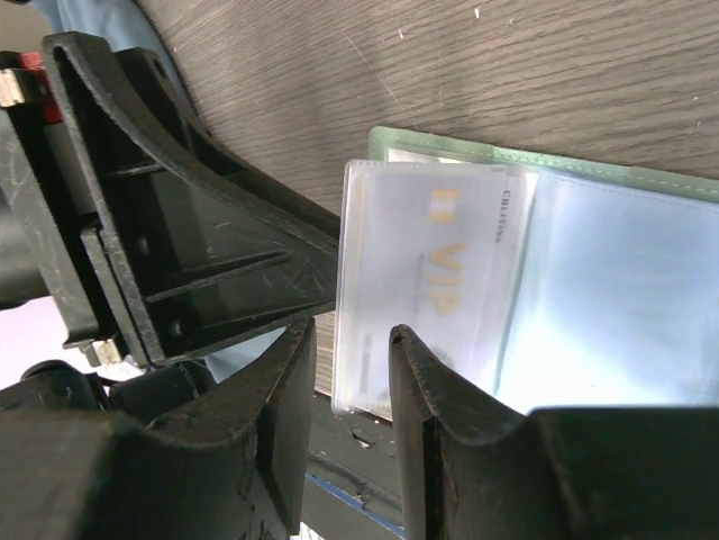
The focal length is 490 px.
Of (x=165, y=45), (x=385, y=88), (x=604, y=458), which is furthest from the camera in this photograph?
(x=165, y=45)

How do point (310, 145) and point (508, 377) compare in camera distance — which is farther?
point (310, 145)

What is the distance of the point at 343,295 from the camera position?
0.469ft

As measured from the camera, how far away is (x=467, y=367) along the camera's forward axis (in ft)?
0.565

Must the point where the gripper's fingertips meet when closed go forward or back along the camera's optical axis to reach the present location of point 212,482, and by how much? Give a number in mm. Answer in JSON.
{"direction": "back", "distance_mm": 99}

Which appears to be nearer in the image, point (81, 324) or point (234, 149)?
point (81, 324)

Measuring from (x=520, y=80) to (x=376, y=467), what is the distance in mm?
201

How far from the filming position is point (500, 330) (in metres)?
0.173

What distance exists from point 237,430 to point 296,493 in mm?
44

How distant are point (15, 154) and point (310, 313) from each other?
9.9 centimetres

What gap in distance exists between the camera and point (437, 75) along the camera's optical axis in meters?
0.182

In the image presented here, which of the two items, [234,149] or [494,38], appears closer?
[494,38]

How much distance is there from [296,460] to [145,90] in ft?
0.481

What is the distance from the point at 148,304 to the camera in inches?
5.95

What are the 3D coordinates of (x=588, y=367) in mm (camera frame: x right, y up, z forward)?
(73, -31, 154)

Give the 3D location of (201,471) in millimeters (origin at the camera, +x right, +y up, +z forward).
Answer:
(-16, -20, 47)

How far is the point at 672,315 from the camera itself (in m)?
0.132

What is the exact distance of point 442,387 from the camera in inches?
3.60

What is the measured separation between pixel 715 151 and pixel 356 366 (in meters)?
0.114

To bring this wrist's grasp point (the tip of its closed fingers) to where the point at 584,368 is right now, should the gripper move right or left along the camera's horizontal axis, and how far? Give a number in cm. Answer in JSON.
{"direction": "right", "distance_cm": 7.5}

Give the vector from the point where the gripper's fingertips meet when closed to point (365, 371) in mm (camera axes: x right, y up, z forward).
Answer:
(5, -12, 2)

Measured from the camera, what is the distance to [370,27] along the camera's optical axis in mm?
201

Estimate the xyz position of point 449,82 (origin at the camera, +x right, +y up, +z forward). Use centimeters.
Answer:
(3.3, 6.9, 17.9)

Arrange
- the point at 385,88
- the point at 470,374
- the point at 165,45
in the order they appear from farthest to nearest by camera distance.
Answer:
1. the point at 165,45
2. the point at 385,88
3. the point at 470,374

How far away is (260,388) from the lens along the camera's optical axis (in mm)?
92

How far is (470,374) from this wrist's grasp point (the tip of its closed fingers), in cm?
5.3

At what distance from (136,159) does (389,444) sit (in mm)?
180
